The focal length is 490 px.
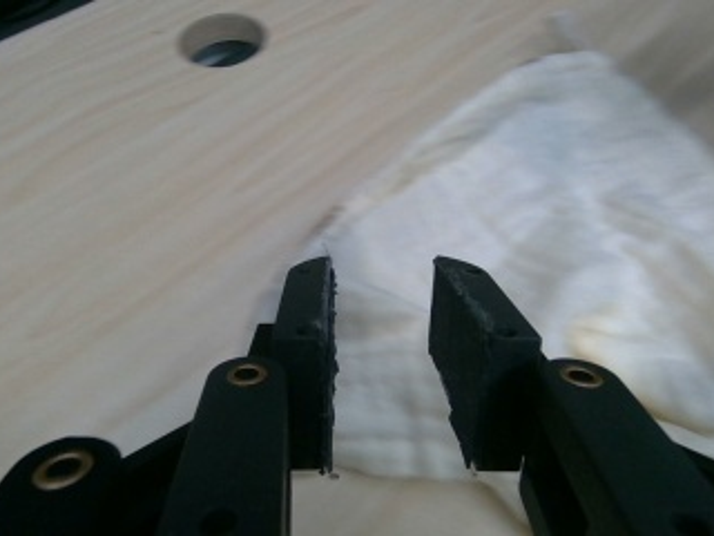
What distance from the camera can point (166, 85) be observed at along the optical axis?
251mm

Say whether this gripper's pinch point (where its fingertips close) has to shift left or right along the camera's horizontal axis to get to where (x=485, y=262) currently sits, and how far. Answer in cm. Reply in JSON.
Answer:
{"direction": "right", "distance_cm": 4.7}

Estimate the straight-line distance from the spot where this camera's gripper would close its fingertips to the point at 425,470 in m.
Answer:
0.077

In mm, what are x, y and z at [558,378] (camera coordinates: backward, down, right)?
(-71, 16, 29)

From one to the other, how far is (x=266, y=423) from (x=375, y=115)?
20.9cm

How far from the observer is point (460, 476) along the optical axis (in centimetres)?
16.0

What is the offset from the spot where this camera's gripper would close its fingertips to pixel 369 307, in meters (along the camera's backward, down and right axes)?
(-0.076, 0.008, -0.001)

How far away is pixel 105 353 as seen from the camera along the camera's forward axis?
0.177 m

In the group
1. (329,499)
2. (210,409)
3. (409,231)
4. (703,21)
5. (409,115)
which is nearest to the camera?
(210,409)

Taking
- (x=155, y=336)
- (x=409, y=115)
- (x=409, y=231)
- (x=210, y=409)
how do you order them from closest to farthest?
(x=210, y=409) → (x=155, y=336) → (x=409, y=231) → (x=409, y=115)

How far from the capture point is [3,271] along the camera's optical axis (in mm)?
194

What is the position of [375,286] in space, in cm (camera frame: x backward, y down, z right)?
(-19.5, 0.8, 0.7)

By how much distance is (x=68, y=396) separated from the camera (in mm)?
169

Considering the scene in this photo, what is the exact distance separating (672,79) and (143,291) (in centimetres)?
28.6

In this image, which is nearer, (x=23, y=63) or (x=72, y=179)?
(x=72, y=179)

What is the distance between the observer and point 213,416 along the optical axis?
6.0cm

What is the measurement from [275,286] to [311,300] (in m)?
0.115

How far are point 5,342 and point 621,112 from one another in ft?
0.972

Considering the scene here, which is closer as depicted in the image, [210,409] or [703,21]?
[210,409]

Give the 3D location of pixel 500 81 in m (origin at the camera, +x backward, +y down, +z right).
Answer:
(-0.258, -0.099, 0.076)

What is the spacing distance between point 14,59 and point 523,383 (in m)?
0.313

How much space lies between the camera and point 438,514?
15.4cm

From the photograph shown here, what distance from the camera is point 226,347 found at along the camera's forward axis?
0.591 feet

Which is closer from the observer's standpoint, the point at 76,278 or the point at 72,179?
the point at 76,278

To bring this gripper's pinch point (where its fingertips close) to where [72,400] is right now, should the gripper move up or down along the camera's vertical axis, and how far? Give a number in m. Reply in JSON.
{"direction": "down", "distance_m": 0.040}

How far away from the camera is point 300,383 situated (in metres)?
0.071
